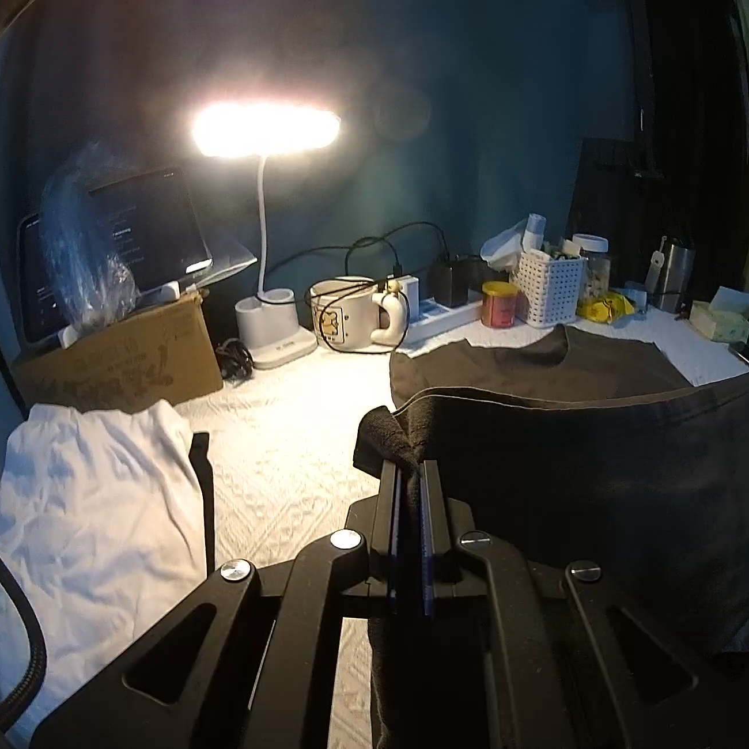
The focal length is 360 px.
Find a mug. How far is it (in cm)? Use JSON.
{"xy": [347, 305], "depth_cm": 44.6}
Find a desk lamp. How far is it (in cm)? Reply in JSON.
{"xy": [232, 128], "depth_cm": 23.3}
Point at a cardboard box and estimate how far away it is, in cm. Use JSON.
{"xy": [155, 355], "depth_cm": 31.4}
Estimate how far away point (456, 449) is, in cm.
13.9
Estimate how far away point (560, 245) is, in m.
0.536
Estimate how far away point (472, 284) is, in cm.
54.2
